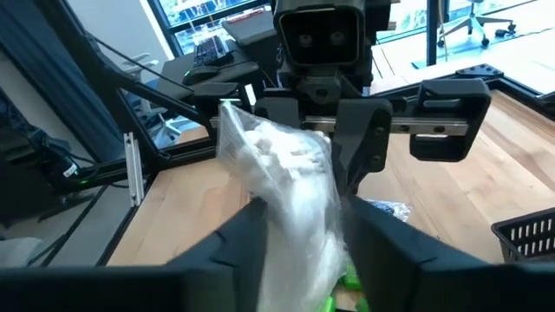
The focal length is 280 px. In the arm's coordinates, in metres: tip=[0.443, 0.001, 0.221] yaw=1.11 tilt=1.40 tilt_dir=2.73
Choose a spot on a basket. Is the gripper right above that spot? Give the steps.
Basket: pixel (525, 233)
Where the gripper would land: (310, 203)
Offset right in the image: about 0.175 m
Offset up in the image: about 0.106 m, after correcting for the viewing angle (in raw pixels, the point is below the landing spot)
Image right, in the arm's axes = (cos(yaw), sin(yaw)) = (cos(1.11), sin(1.11)) = (0.445, 0.896)
Image up, in the arm's axes = (-sin(yaw), cos(yaw)) = (-0.896, 0.445)
Move = offset right * image right + offset up * image up = 0.175 * (0.445, 0.896) + 0.106 * (-0.896, 0.445) = (-0.017, 0.204) m
Goal = tip + move = (0.443, 0.001) + (-0.017, 0.204) = (0.426, 0.205) m
Distance to move = sqrt((-0.017)^2 + 0.204^2) = 0.205 m
Lined up (within 0.02 m)? 0.205 >= 0.02, so no
